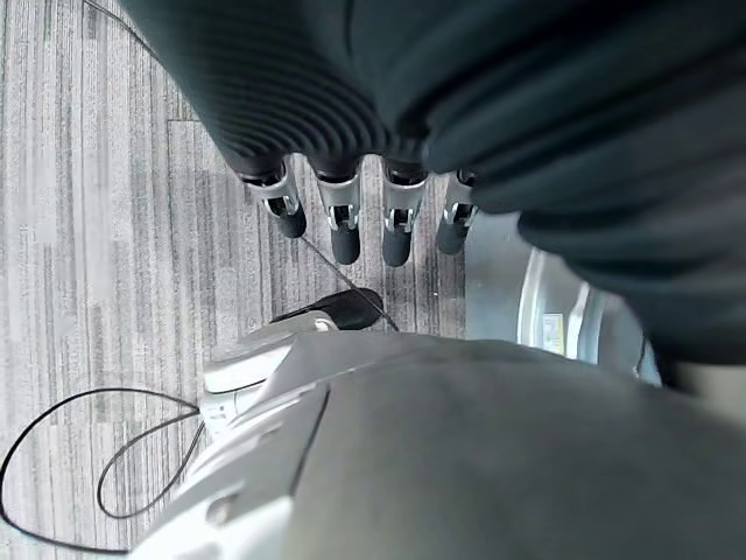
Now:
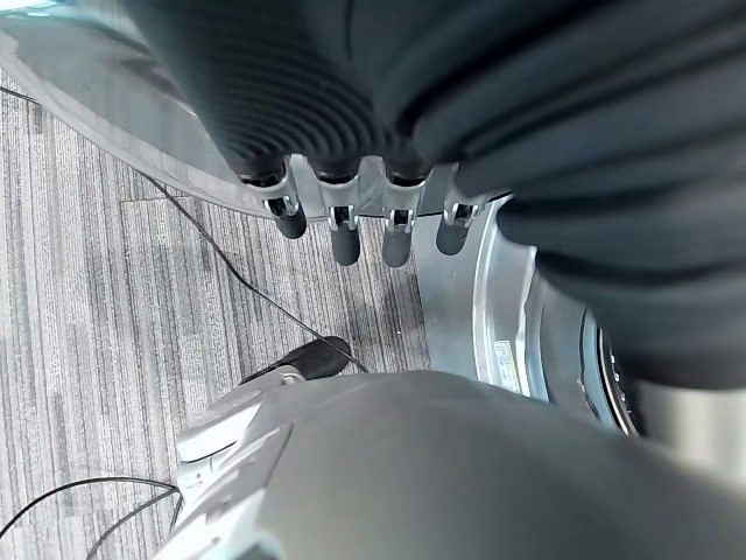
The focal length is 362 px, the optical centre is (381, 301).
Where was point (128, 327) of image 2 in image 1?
[168, 251]
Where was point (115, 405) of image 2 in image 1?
[151, 325]
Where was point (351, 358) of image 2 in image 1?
[382, 313]
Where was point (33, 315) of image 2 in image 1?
[78, 227]
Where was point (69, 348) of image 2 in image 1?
[110, 264]
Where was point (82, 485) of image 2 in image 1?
[115, 394]
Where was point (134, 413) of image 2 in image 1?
[168, 335]
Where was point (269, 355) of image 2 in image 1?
[302, 298]
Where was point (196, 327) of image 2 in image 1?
[232, 260]
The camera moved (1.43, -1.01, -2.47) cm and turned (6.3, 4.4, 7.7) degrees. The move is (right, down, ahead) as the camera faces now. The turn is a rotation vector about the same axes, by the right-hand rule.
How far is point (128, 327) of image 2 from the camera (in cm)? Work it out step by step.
Same point in image 1: (168, 251)
Lens distortion: small
Corrected for the turn = (168, 251) rotated by (-6.3, -4.4, -7.7) degrees = (128, 322)
Parallax in y = 322 − 327 = -5 px, too small to triangulate
Depth by eye ≈ 60.0 cm
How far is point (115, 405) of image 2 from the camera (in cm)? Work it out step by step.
Same point in image 1: (151, 325)
Lens distortion: small
Corrected for the turn = (151, 325) rotated by (-6.3, -4.4, -7.7) degrees = (114, 403)
Parallax in y = 403 − 405 = -2 px, too small to triangulate
Depth by eye ≈ 59.0 cm
